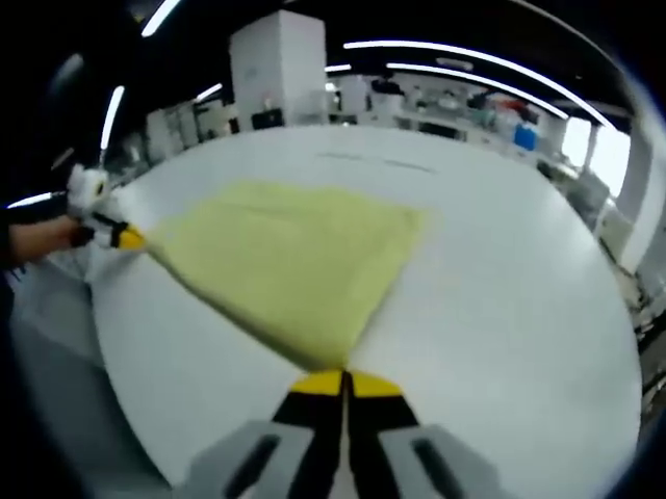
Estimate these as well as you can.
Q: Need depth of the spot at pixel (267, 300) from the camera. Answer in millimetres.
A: 167 mm.
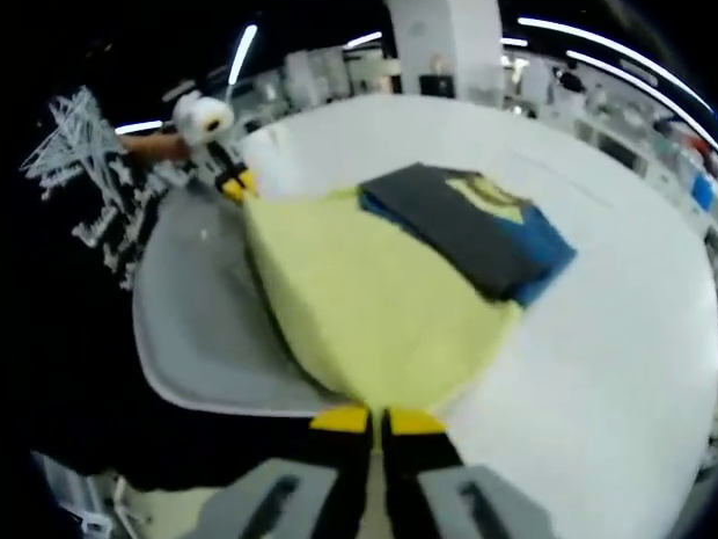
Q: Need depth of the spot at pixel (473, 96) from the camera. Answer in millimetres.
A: 2063 mm.
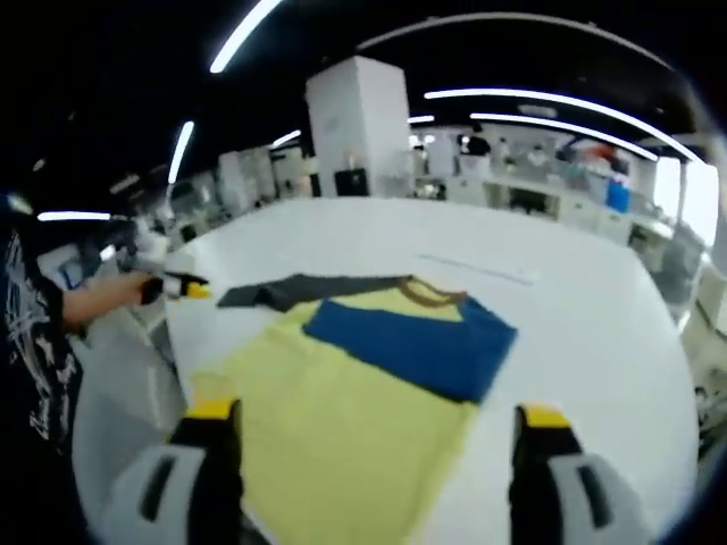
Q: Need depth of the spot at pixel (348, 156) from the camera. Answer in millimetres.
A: 2532 mm.
